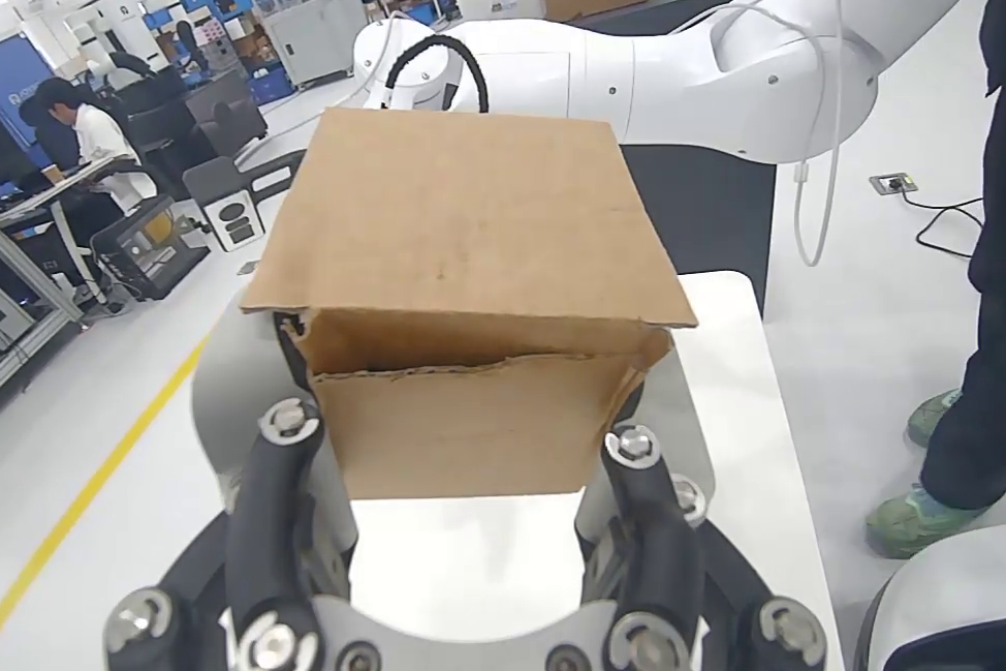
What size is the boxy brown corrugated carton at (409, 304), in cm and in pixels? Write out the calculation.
True span ~ 8.5 cm
Edge pixels: (243, 300), (691, 312)
Apparent span = sqrt((691 - 243)**2 + (312 - 300)**2) = 448 px
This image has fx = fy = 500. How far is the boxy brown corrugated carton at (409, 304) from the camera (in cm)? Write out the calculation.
Depth = focal length * true span / apparent span = 500 * 8.5 / 448 = 9.5 cm
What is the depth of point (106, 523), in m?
1.643
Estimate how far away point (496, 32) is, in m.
0.387
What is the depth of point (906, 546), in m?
0.889
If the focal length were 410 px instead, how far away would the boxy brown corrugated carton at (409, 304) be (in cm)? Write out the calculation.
Depth = focal length * true span / apparent span = 410 * 8.5 / 448 = 7.8 cm
